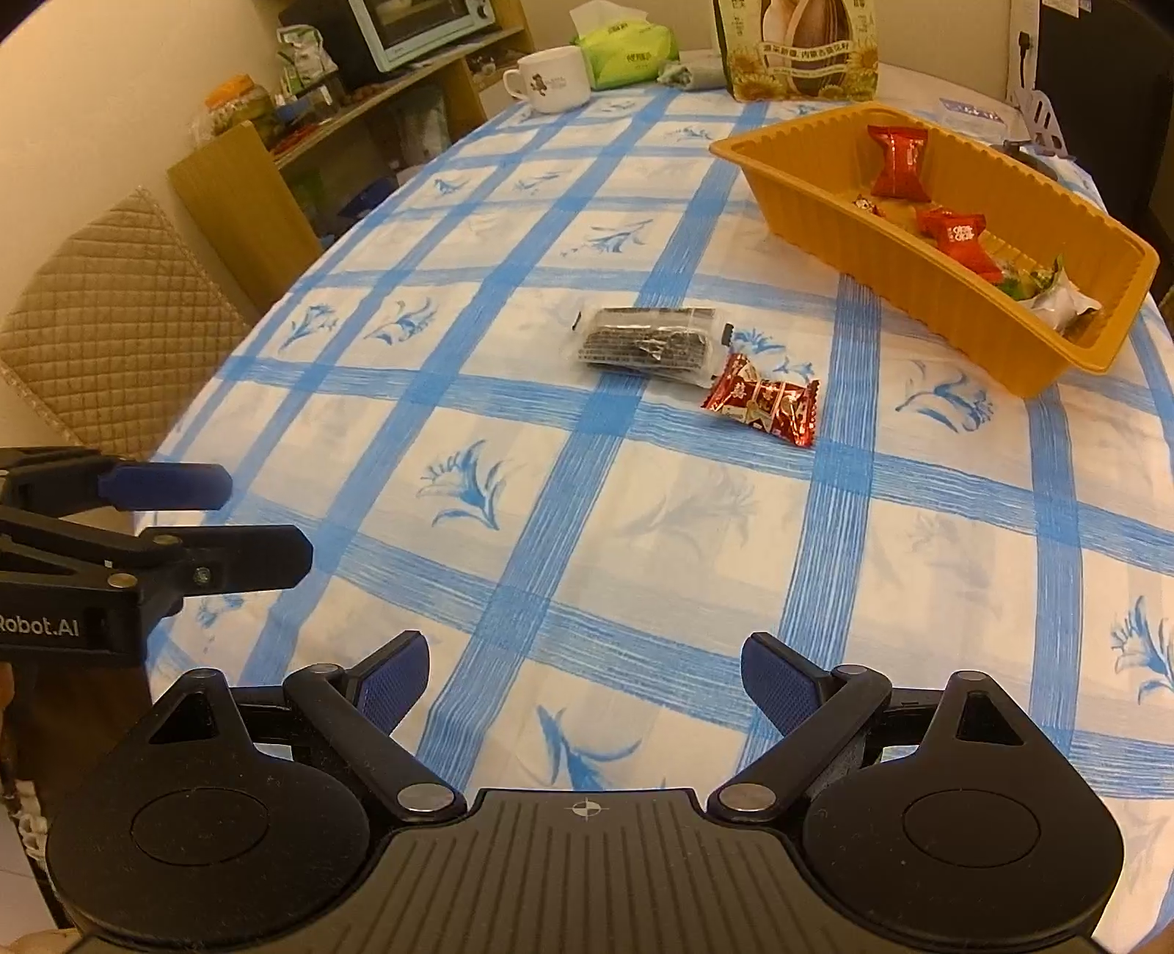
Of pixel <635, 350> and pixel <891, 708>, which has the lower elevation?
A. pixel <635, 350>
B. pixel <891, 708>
A
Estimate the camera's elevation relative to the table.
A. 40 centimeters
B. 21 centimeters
B
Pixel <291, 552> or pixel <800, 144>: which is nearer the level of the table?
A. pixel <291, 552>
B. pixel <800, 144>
B
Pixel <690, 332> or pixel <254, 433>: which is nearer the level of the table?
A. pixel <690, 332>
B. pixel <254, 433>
B
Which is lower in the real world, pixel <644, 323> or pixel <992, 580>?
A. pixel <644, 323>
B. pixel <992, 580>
B
